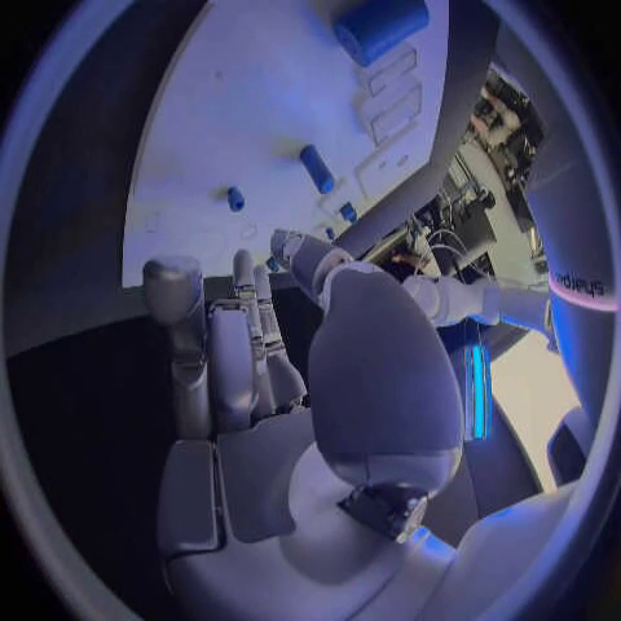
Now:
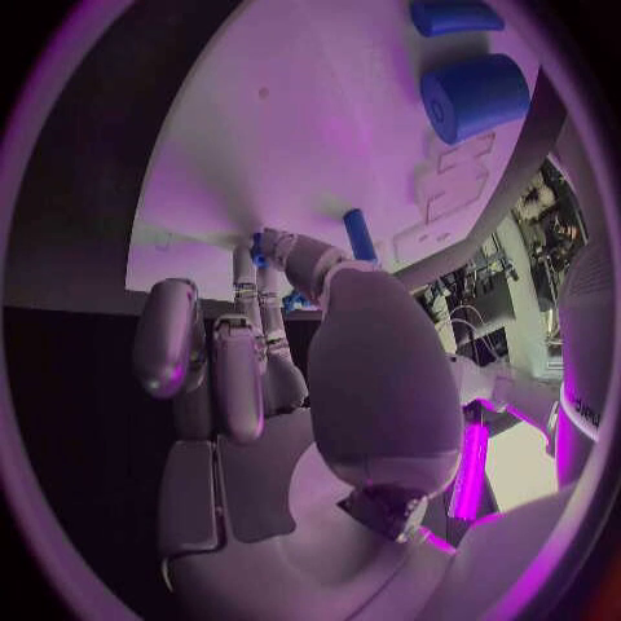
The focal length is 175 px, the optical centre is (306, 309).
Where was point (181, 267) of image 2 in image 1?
[172, 242]
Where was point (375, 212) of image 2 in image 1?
[330, 148]
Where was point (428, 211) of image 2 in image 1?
[375, 133]
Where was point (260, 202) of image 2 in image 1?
[230, 160]
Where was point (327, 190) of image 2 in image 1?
[283, 137]
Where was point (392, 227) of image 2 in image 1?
[349, 159]
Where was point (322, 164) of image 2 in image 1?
[274, 116]
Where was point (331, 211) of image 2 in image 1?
[288, 152]
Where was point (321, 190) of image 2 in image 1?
[277, 138]
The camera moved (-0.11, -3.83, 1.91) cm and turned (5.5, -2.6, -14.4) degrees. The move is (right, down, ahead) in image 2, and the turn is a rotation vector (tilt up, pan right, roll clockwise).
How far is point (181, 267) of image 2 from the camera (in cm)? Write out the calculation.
In image 1: (172, 242)
Lens distortion: too large to triangulate
Estimated depth: about 13.0 cm
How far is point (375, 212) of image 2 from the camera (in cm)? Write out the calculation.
In image 1: (330, 148)
Lens distortion: too large to triangulate
Estimated depth: about 14.7 cm
